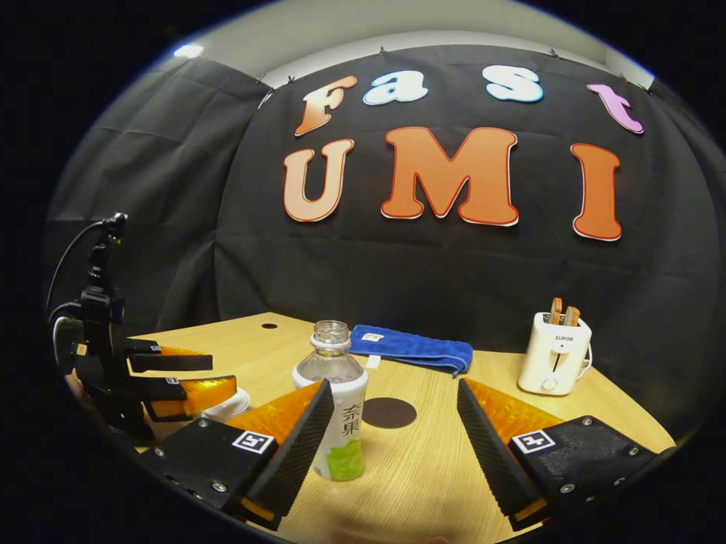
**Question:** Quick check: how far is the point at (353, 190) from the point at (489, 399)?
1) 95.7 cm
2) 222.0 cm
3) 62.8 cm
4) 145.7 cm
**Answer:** 3

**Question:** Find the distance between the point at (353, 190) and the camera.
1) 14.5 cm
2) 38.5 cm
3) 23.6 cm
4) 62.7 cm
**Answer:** 4

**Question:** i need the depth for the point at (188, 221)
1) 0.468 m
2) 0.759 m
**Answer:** 2

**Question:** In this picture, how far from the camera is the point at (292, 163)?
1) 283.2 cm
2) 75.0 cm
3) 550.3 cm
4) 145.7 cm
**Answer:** 2

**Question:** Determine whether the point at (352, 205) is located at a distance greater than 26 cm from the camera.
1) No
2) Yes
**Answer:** 2

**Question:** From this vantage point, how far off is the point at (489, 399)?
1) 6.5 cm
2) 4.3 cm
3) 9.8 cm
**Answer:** 3

